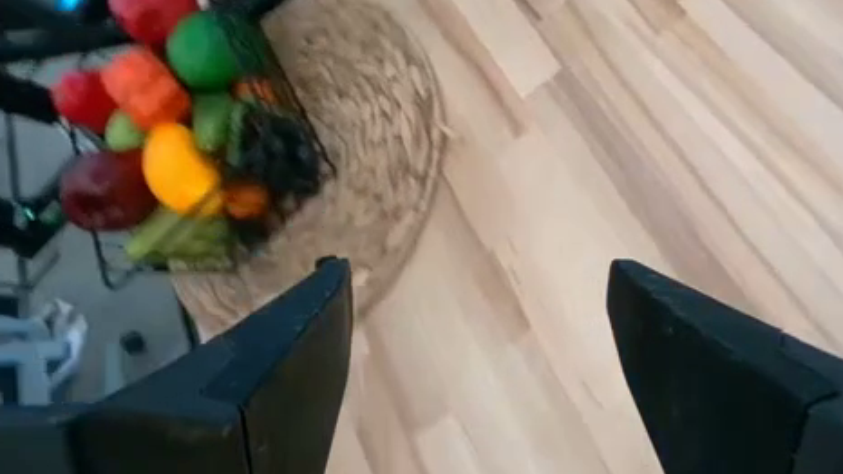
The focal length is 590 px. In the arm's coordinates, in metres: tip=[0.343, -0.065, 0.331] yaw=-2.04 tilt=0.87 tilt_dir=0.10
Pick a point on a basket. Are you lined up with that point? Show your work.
Basket: at (275, 165)
Going straight down, the gripper lands at: (729, 356)
Error right in the image ≈ -0.312 m
Error up in the image ≈ 0.158 m
Image right, in the arm's axes = (cos(yaw), sin(yaw)) = (cos(-2.04), sin(-2.04)) = (-0.452, -0.892)
Image up, in the arm's axes = (-sin(yaw), cos(yaw)) = (0.892, -0.452)
Move = error right × image right + error up × image up = -0.312 × (-0.452, -0.892) + 0.158 × (0.892, -0.452) = (0.282, 0.207) m
New position = tip + move = (0.343, -0.065) + (0.282, 0.207) = (0.625, 0.142) m
Distance to move = √(0.282² + 0.207²) = 0.350 m
Lined up (within 0.02 m)? 0.350 ≥ 0.02, so no
